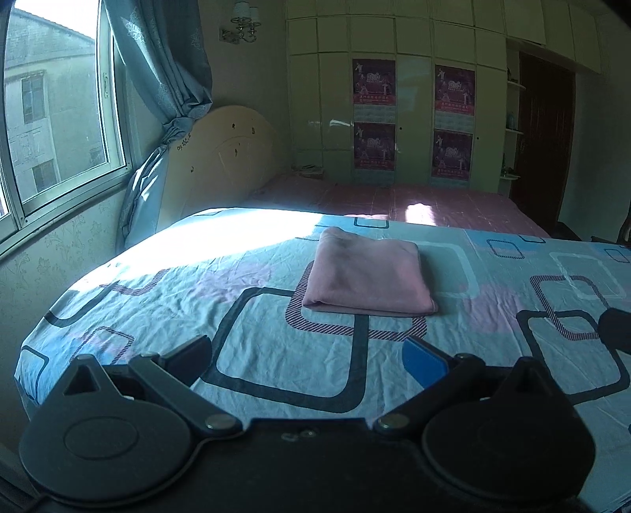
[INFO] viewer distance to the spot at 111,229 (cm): 95.6
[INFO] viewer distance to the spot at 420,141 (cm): 242.5
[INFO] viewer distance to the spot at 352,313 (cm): 53.3
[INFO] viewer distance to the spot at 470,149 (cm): 233.2
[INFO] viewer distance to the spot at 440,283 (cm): 62.1
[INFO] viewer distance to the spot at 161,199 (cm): 110.3
